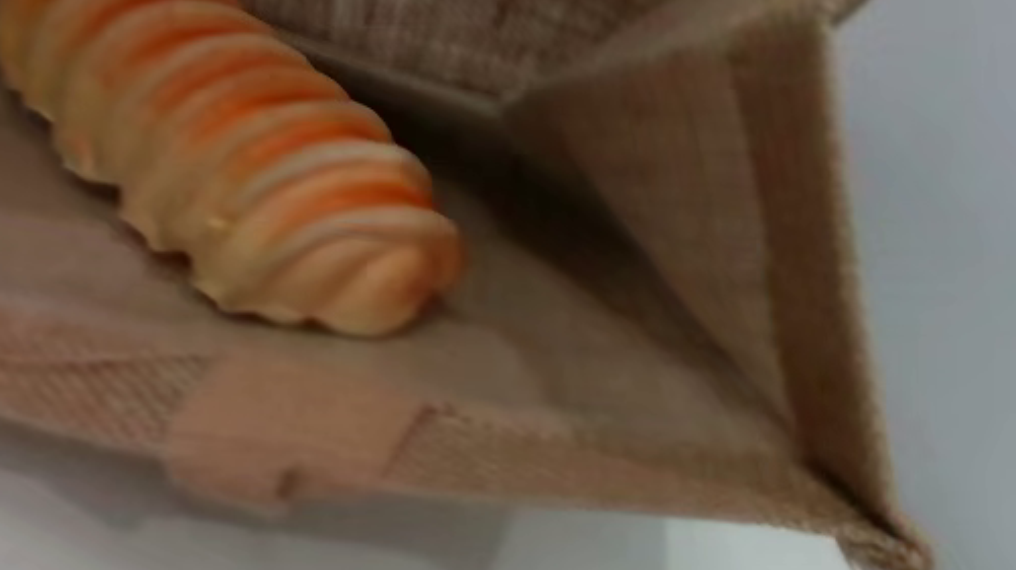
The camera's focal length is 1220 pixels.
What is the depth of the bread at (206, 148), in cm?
26.3
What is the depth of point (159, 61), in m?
0.252
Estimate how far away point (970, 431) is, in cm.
36.6
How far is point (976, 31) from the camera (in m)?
0.366
